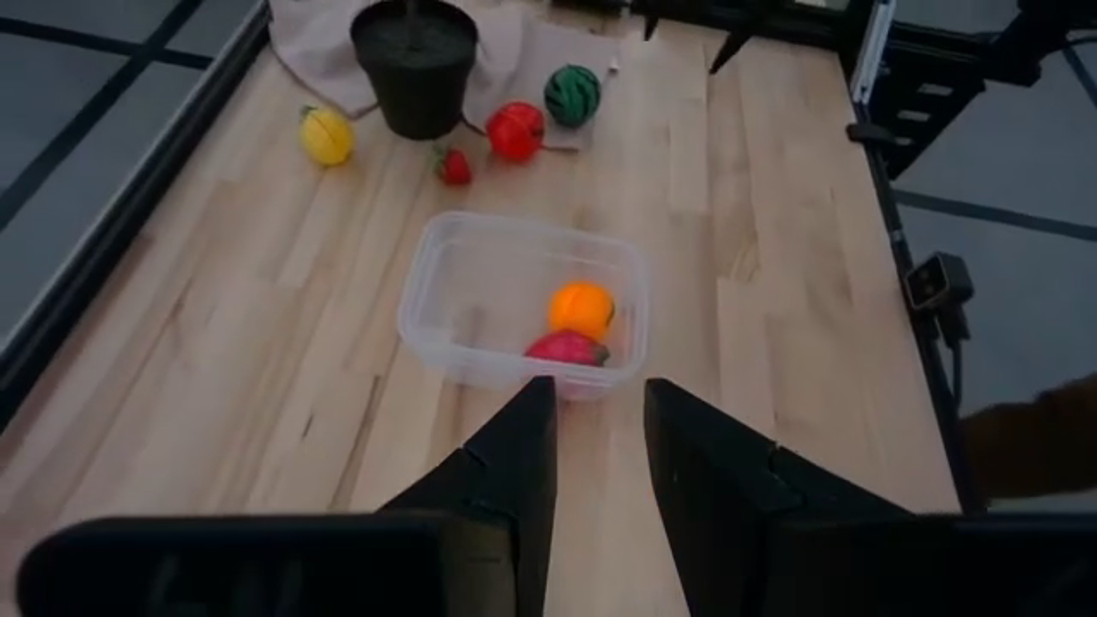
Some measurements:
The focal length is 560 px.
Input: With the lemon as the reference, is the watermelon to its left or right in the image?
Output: right
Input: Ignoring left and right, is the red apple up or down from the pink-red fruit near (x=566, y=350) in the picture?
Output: up
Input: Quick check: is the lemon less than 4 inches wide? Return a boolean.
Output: true
